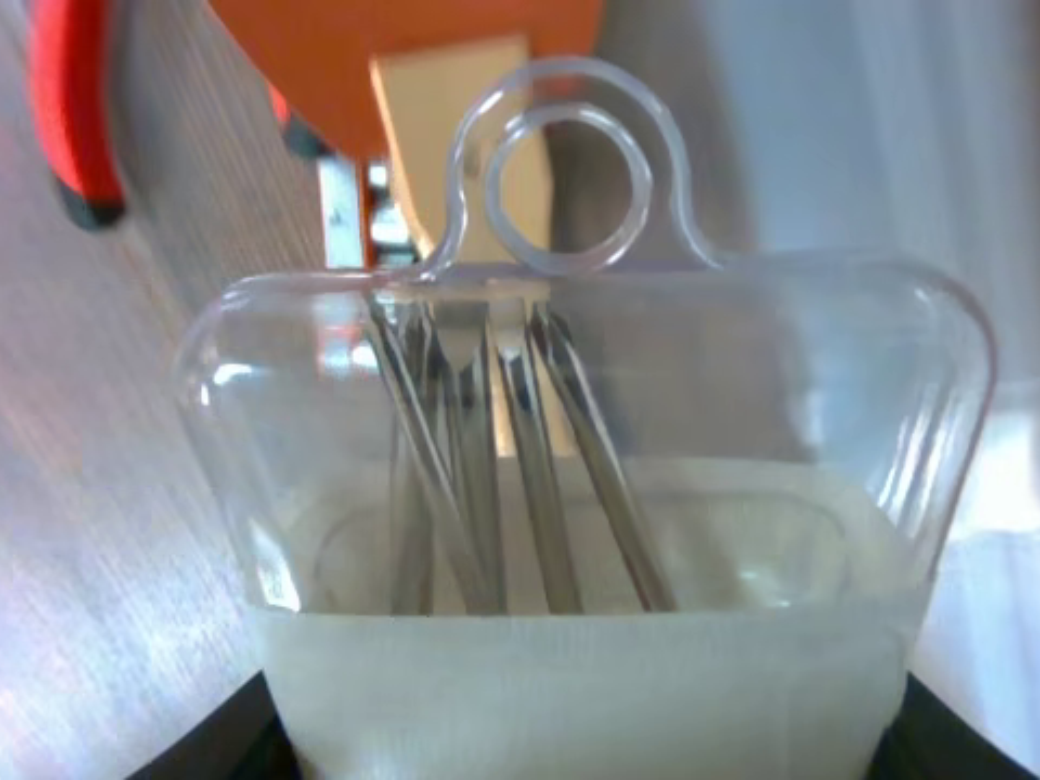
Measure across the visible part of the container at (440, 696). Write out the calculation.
Real size ≈ 22.9 cm
Opposite edges: (185, 418), (982, 418)
Size in pixels = 982 − 185 = 797 px
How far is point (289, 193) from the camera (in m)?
0.187
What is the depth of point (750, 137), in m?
0.180
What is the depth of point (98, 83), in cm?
17.0
